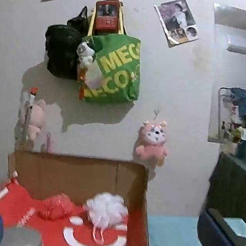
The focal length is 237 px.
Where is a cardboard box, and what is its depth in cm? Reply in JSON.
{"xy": [77, 170], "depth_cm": 59.4}
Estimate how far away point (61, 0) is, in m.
1.300
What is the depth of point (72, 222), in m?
0.524
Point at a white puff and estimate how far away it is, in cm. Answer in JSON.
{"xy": [105, 209], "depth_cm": 51.4}
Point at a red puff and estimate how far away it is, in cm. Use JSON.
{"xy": [56, 206], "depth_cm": 51.7}
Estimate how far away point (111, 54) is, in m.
1.158
